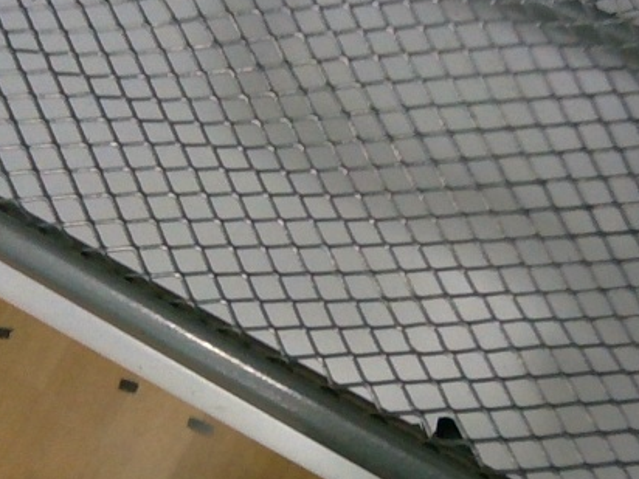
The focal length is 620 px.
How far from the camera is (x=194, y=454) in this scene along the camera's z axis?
0.810 meters

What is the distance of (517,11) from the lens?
0.538 feet

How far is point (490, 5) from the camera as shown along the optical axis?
0.167 metres

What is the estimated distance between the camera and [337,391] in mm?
71

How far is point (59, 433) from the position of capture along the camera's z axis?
834mm

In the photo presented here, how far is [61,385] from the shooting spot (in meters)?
0.844

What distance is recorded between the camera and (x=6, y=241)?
72 millimetres

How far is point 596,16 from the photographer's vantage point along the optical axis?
0.155 m
